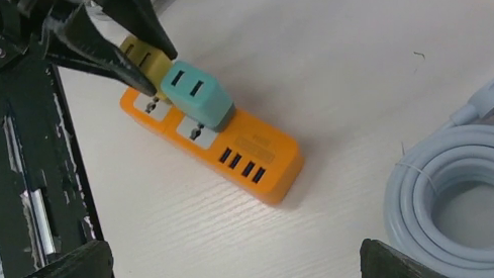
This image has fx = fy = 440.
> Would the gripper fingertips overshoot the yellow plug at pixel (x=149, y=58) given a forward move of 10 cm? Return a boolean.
false
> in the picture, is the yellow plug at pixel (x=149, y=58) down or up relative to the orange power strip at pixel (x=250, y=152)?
up
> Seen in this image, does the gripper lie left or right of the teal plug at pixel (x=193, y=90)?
right
